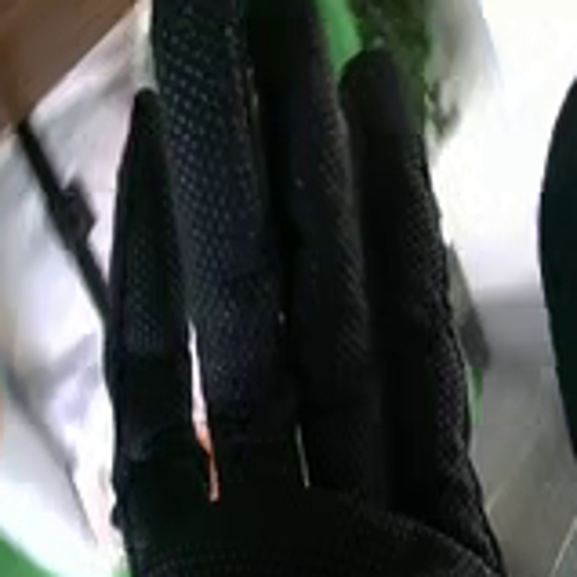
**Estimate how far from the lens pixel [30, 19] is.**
Around 12 inches.

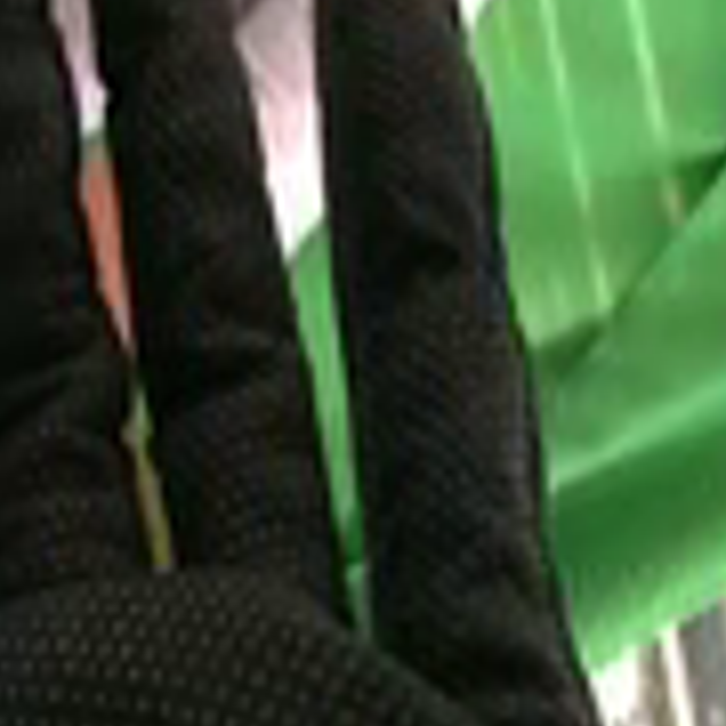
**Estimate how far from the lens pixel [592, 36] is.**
Around 59 inches.

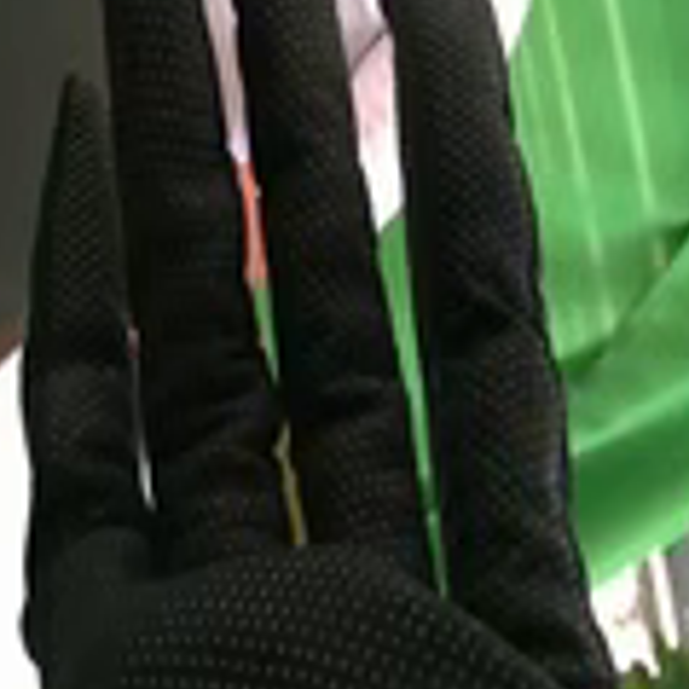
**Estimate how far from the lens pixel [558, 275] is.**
Around 61 inches.

